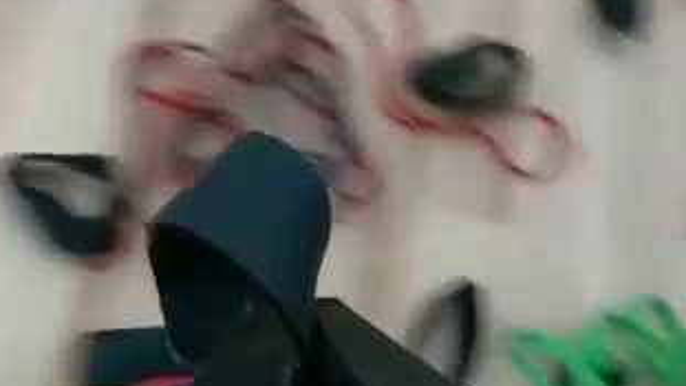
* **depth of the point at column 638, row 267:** 340 mm
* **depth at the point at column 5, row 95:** 273 mm
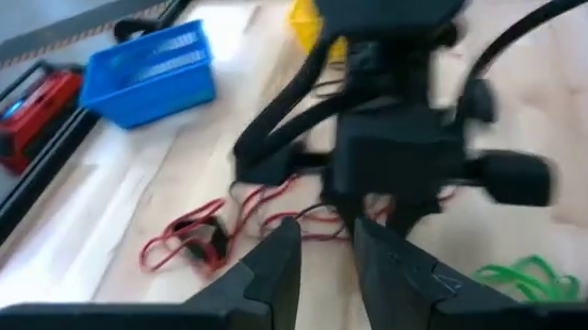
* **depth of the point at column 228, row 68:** 469 mm
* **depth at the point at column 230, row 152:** 365 mm
